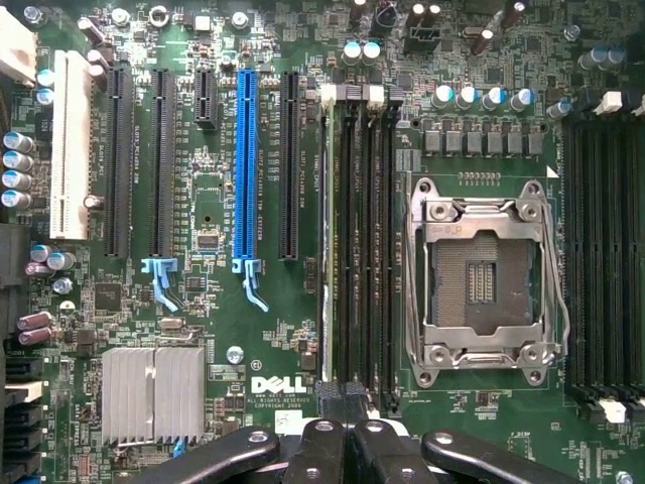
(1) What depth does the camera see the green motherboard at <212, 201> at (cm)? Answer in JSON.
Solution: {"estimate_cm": 19.5}
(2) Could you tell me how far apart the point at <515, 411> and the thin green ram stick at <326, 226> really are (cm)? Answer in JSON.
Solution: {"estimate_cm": 13.4}
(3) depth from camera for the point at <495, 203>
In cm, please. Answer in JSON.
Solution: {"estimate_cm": 19.8}
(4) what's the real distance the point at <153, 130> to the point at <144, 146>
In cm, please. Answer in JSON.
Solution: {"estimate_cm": 1.3}
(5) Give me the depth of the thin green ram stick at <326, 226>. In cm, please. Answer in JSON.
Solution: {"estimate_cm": 18.1}
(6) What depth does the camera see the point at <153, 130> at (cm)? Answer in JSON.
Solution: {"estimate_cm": 18.6}
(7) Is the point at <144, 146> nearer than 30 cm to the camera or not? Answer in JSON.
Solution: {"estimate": true}
